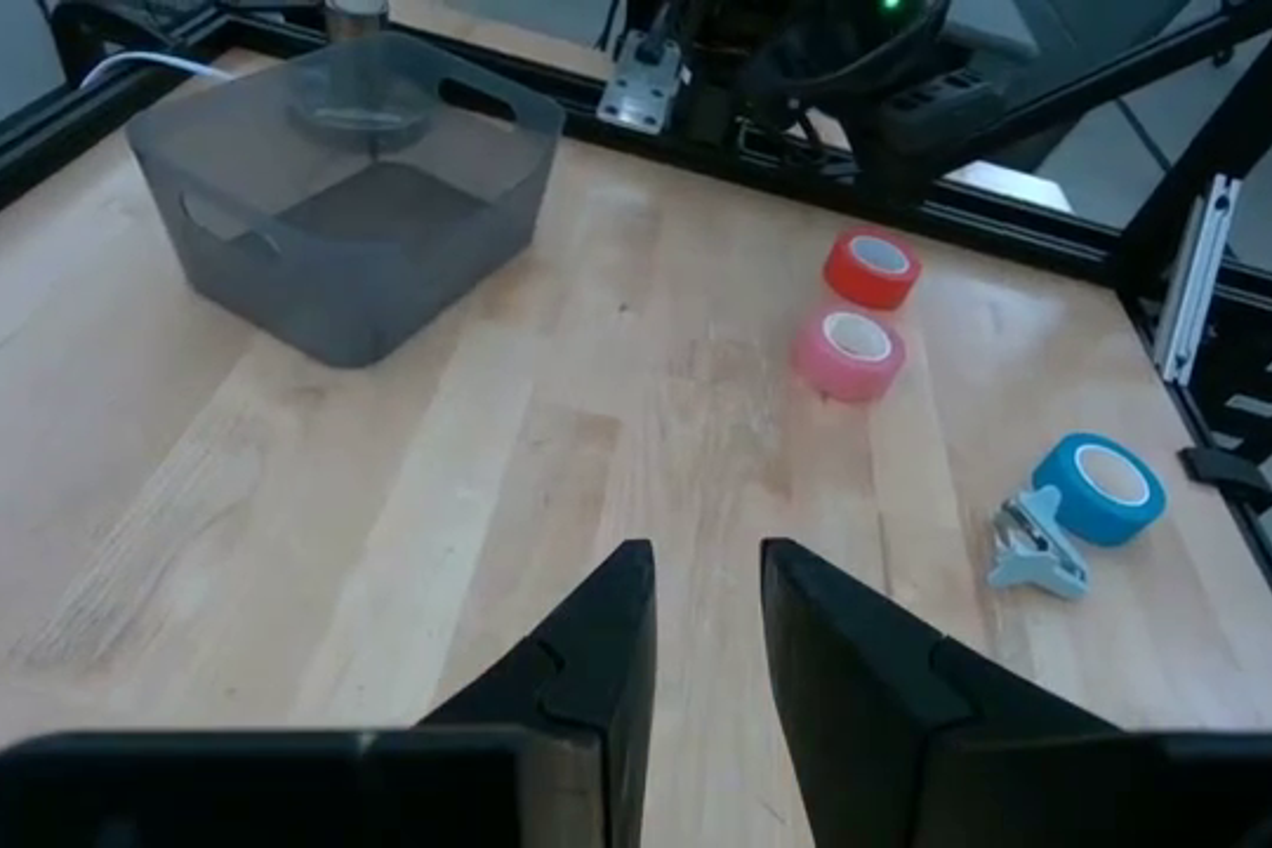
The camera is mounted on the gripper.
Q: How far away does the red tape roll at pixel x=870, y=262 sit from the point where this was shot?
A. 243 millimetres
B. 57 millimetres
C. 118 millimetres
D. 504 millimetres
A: D. 504 millimetres
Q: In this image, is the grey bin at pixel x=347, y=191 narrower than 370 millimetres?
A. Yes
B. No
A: A. Yes
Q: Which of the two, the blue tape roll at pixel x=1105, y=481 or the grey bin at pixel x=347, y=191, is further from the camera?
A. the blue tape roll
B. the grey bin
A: B. the grey bin
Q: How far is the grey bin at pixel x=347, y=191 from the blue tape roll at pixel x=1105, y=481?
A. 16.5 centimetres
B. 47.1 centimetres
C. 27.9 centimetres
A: B. 47.1 centimetres
